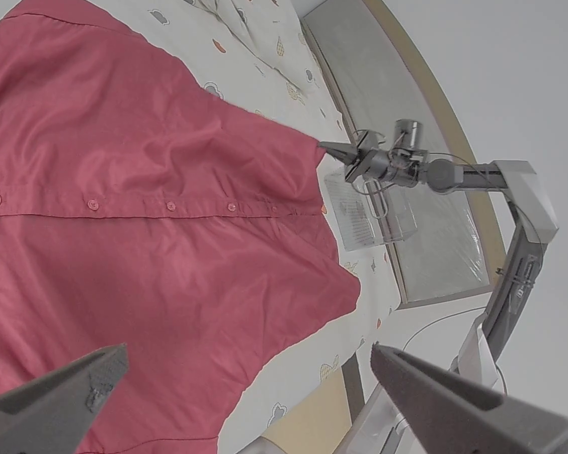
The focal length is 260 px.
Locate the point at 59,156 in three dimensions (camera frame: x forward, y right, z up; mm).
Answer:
(182, -206, 67)

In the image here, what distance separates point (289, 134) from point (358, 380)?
3.888 feet

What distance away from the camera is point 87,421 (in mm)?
56

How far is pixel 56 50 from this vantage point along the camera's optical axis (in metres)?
0.159

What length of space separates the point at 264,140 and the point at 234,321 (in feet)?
0.940

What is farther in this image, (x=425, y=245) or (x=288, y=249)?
(x=425, y=245)

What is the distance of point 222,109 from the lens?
385mm

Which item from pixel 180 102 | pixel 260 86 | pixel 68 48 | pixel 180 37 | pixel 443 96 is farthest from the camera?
pixel 443 96

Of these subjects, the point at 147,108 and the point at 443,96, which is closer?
the point at 147,108

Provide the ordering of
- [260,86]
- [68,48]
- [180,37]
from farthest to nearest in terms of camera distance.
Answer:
[260,86], [180,37], [68,48]

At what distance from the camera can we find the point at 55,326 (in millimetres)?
143

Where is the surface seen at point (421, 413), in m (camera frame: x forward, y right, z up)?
(0.065, 0.043, -0.056)

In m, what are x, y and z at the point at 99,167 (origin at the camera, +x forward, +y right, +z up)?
(0.216, -0.181, 0.060)

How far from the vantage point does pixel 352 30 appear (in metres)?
1.041

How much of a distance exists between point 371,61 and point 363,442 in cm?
127.4

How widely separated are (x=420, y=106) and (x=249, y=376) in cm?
105.7

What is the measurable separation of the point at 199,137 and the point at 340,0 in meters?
1.304

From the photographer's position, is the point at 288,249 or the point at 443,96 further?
the point at 443,96

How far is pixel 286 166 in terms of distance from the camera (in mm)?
444

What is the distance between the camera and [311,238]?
0.509 meters

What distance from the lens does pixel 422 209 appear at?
0.897 m

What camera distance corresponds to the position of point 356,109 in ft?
3.534

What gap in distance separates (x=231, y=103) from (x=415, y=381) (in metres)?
0.482
